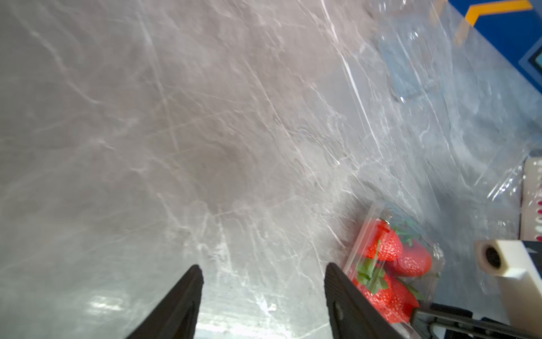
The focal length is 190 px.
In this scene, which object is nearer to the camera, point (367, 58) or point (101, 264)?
point (101, 264)

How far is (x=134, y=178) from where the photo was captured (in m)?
0.149

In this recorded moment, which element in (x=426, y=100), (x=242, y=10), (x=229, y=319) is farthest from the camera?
(x=426, y=100)

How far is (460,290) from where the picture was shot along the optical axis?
0.264 m

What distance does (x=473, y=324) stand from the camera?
156mm

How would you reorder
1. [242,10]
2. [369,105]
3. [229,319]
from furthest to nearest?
[369,105]
[242,10]
[229,319]

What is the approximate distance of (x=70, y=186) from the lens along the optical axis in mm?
135

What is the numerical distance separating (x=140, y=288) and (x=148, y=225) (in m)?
0.043

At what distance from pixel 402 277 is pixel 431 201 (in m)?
0.125

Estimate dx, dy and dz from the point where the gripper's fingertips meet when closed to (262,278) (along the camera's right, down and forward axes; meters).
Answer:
(-0.003, 0.046, 0.079)

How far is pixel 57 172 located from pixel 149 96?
81 millimetres

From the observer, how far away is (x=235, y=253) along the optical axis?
169 millimetres

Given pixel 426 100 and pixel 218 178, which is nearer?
pixel 218 178

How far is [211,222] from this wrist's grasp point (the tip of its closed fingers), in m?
0.084

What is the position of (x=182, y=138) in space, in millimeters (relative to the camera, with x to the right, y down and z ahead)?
(-73, -23, 164)

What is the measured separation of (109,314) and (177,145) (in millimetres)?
124

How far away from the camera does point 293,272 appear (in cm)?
18.5

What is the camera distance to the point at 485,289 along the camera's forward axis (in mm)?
283

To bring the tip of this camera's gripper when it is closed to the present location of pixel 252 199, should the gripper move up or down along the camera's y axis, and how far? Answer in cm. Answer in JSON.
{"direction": "up", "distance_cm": 2.2}

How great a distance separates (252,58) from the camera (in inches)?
7.69

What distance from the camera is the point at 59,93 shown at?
0.139m

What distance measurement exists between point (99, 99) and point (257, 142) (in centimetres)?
13.0

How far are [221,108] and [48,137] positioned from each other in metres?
0.125

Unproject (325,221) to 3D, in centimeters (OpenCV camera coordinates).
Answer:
(6.3, 5.5, 20.3)

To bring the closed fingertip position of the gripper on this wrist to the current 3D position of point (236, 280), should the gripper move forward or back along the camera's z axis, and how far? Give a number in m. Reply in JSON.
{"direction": "forward", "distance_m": 0.071}

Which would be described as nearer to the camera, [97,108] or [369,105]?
[97,108]

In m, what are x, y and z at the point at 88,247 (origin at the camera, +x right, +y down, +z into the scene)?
(-0.127, 0.054, 0.135)
